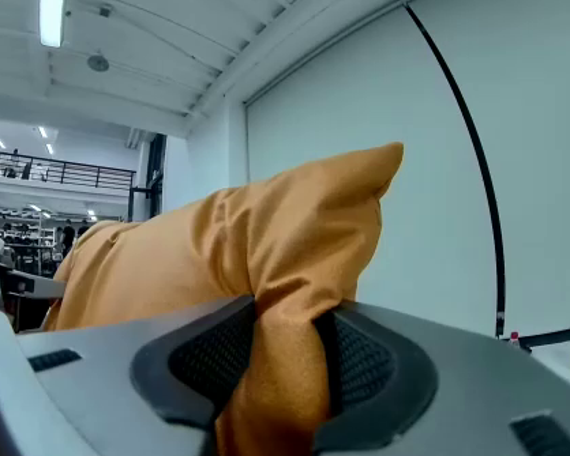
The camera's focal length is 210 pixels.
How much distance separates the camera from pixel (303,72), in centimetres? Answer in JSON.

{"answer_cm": 142.0}

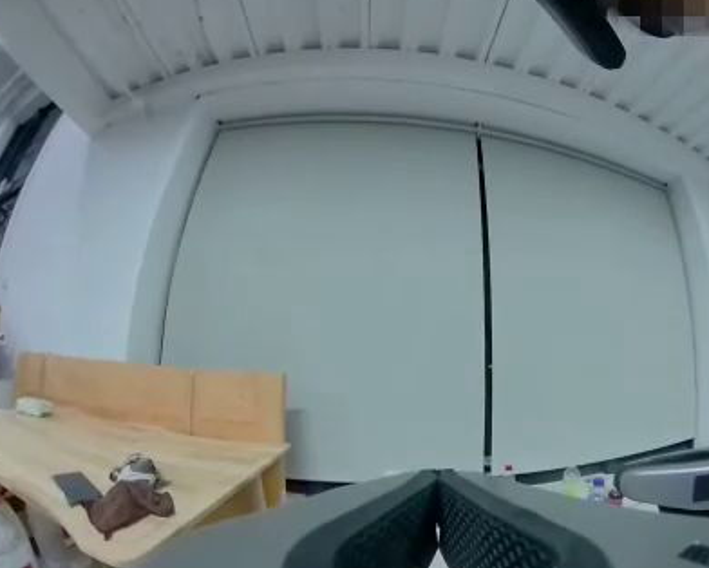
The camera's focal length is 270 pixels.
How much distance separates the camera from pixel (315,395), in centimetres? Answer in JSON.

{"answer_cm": 124.1}

